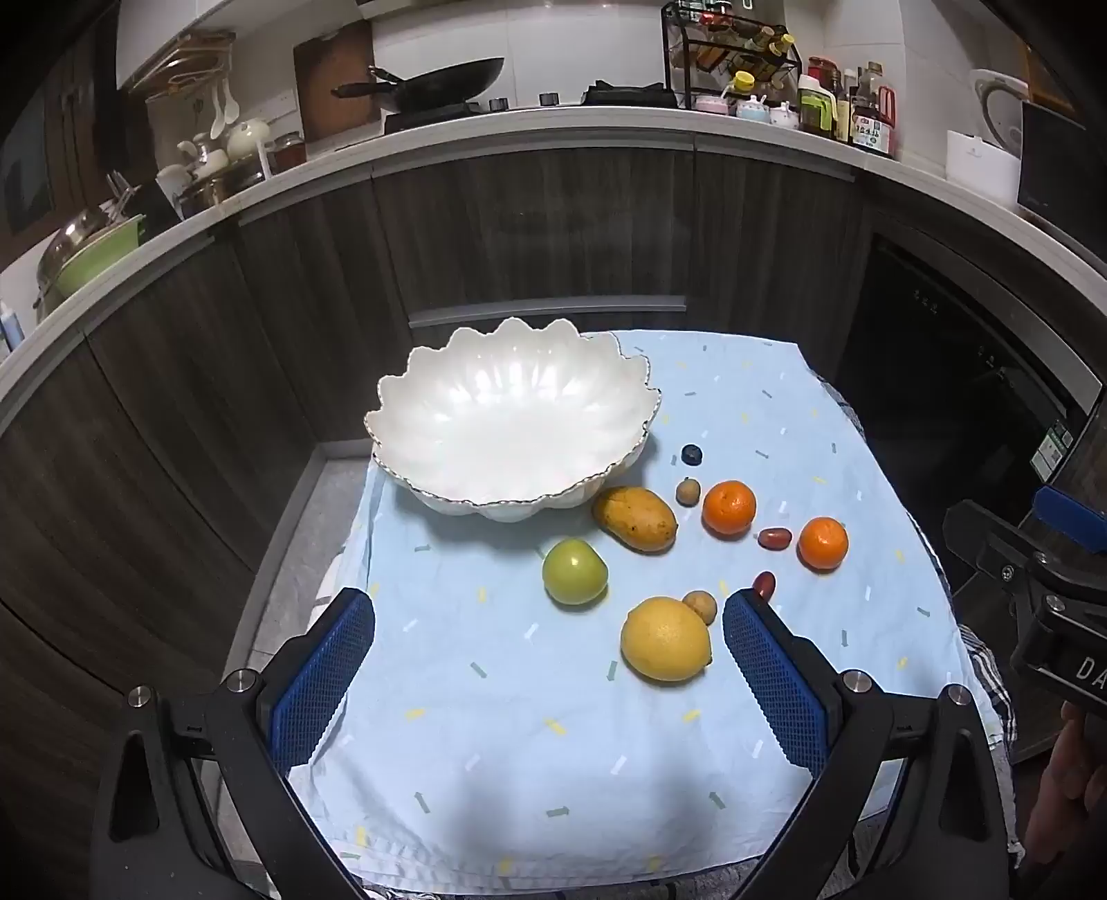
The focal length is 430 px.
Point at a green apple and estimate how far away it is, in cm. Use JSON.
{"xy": [575, 572], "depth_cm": 29.2}
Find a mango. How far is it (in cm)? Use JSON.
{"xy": [635, 518], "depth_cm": 33.2}
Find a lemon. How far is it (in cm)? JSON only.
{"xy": [666, 639], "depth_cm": 24.2}
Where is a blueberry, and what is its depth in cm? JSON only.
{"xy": [690, 454], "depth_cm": 40.5}
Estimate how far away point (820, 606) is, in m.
0.284
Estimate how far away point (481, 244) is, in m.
0.721
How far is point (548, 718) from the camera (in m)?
0.253
